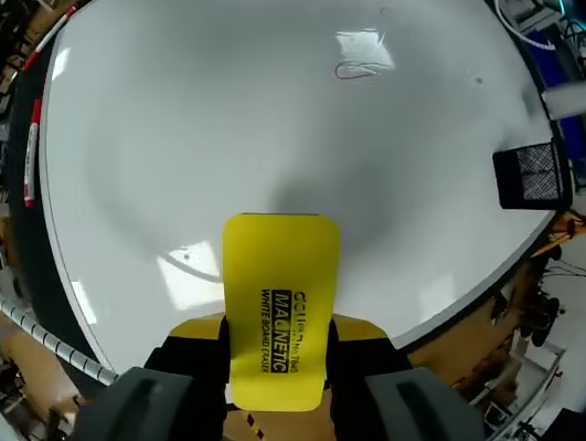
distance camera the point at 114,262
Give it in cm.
Roughly 16.0 cm from the viewpoint.
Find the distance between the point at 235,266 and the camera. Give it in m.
The point at 235,266 sits about 0.090 m away.
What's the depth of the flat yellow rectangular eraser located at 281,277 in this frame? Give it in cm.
Close to 9.1 cm.
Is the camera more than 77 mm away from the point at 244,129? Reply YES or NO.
YES
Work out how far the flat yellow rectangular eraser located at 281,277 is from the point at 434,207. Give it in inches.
Just about 6.9 in.
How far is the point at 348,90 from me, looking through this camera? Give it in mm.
Roughly 177 mm.
